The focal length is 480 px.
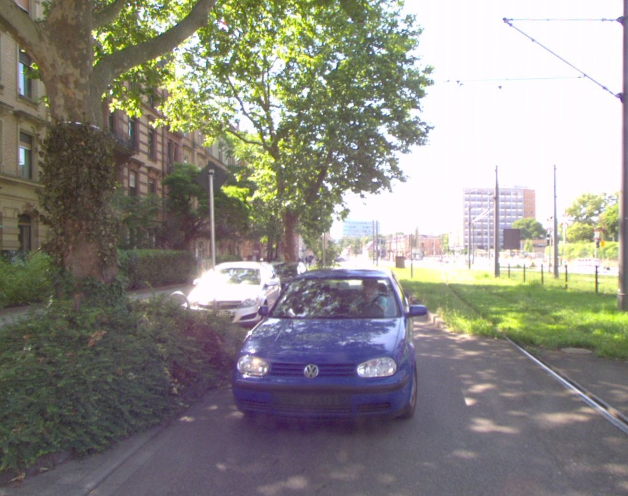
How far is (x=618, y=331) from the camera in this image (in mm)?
8604

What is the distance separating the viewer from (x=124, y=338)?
19.3ft

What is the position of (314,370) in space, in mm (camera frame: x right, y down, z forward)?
(30, 1061, 4158)

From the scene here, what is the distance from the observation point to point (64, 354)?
504cm

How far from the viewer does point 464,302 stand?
15799 mm

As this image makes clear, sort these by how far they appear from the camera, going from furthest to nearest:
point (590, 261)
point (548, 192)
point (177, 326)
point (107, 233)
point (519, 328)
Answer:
point (590, 261), point (548, 192), point (519, 328), point (177, 326), point (107, 233)

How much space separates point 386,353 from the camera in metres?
4.38

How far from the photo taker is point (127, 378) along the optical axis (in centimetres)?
488

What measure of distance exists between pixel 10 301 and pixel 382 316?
1216cm

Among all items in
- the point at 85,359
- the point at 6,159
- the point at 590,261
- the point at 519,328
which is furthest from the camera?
the point at 590,261

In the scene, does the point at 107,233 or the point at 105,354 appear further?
the point at 107,233

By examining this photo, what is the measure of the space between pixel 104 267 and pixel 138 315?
124cm

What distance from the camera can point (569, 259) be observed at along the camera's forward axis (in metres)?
58.5

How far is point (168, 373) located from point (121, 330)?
1341 mm

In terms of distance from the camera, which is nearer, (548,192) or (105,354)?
(105,354)

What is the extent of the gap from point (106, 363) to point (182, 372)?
803 millimetres

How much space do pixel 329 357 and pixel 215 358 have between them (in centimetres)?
281

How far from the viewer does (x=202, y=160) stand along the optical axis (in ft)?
160

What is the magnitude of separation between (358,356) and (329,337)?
54cm

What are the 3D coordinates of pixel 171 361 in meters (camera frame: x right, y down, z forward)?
(-1.58, 1.29, 5.64)

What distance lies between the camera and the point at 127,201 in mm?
27126

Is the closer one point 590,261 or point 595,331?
point 595,331

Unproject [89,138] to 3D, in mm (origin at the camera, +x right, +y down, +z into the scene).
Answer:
(-2785, -1373, 6424)
